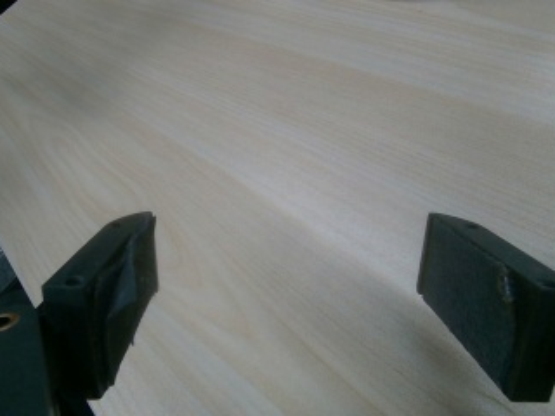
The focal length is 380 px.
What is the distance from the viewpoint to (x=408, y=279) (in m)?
0.137

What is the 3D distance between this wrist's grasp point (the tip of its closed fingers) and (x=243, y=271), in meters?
0.051

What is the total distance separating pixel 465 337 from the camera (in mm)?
87

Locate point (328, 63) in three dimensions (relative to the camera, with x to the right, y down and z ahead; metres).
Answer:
(0.027, -0.077, 0.202)

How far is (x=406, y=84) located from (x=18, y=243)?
227 mm

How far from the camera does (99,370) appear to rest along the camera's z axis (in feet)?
0.220

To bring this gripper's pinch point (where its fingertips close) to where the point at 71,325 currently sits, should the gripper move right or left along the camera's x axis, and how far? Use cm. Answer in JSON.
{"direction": "left", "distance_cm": 3.7}

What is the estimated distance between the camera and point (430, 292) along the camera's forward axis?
0.106 meters

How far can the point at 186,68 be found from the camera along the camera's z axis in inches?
9.47

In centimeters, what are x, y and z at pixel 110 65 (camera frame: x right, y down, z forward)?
(-12.6, -10.8, 27.4)

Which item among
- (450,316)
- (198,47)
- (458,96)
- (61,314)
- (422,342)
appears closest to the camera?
(61,314)

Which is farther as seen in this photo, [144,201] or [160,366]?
[144,201]

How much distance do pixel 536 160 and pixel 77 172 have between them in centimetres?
23.3

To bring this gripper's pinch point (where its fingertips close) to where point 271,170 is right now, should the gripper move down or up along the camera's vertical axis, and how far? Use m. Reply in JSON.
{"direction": "up", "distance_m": 0.024}

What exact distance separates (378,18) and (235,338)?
18.0 centimetres

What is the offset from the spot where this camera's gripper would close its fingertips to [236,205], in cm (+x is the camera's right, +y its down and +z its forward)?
(-2.0, -0.8, 6.2)

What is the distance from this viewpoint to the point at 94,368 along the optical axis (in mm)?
66

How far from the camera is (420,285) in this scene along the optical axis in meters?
0.127

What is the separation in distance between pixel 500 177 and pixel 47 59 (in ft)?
1.146

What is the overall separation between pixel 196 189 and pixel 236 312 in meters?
0.068

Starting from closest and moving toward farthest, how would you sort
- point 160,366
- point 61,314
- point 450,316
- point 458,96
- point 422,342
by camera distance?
point 61,314
point 450,316
point 422,342
point 160,366
point 458,96

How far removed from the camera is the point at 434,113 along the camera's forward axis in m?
0.167

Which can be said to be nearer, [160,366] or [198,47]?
[160,366]

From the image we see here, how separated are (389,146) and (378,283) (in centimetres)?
6.1

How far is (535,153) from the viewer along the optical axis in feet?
0.478

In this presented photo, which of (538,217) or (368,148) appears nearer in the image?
(538,217)

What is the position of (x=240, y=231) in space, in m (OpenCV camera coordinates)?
(-0.017, 0.010, 0.168)
